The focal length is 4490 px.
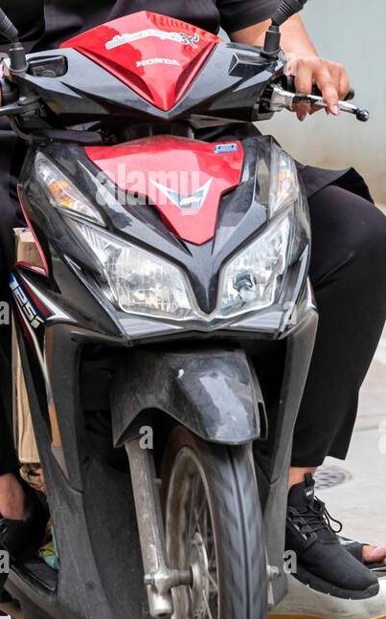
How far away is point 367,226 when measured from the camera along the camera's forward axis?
8.41 meters

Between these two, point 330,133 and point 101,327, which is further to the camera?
point 330,133

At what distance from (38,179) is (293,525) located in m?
1.08

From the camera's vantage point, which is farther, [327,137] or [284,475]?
[327,137]

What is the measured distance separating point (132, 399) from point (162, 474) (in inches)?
10.7

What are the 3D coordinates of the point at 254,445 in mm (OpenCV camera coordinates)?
(109, 242, 8013)

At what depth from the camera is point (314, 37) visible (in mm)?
21172

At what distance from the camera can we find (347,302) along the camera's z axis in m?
8.41

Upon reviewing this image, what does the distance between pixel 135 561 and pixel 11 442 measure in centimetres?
43

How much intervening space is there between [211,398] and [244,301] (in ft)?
0.82

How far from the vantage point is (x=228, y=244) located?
7.77m

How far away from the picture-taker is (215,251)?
7.74 meters

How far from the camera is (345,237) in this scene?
27.5ft

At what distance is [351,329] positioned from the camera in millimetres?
8453

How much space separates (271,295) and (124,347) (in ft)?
0.89

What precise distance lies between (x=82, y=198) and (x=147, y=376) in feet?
1.11

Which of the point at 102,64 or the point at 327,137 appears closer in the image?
the point at 102,64

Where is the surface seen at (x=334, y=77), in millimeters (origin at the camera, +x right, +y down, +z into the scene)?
(259, -423, 8197)

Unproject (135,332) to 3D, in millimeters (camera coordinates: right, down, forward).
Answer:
(-97, 39, 7578)

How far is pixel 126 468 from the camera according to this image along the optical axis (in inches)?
319

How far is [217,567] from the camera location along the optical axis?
754 cm
